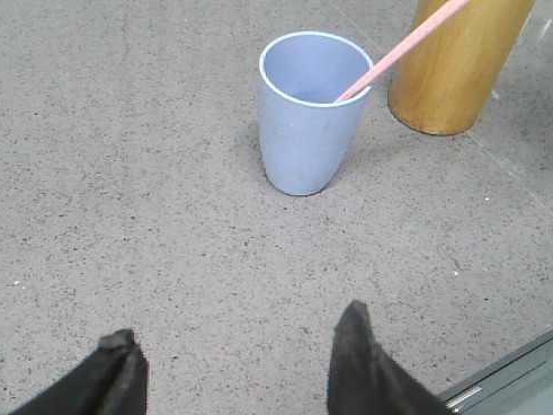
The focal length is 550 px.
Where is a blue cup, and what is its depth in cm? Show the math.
Pixel: (309, 68)
Opposite edges: (315, 32), (315, 192)
Apparent size = 192 - 32 = 160 px
Actual size: about 11.7 cm
Depth = focal length * actual size / apparent size = 550 * 11.7 / 160 = 40.2 cm
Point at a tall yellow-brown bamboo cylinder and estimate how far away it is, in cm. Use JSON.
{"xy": [444, 79], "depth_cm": 44.9}
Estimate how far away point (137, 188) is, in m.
0.44
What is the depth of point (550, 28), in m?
0.60
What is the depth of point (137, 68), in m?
0.53
